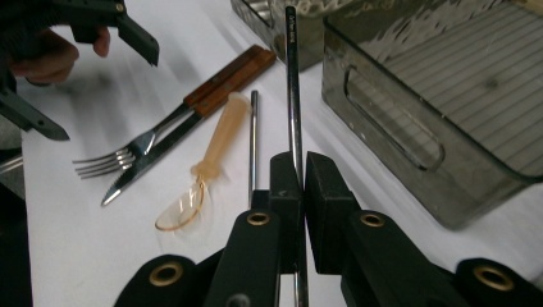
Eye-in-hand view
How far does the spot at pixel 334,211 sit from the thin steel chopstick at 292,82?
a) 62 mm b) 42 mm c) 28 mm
a
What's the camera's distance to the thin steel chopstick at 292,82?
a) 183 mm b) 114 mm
b
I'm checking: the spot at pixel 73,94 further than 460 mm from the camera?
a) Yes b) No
b
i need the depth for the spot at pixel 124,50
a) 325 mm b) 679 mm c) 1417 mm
a
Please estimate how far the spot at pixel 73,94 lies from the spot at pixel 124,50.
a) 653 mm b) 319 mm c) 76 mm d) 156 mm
c
